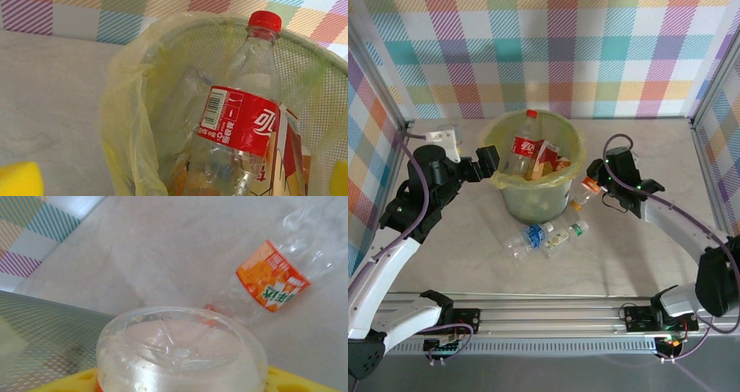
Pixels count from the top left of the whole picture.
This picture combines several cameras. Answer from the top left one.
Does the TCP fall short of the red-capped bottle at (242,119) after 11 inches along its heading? No
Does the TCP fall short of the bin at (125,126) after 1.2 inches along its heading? Yes
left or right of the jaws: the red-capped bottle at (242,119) right
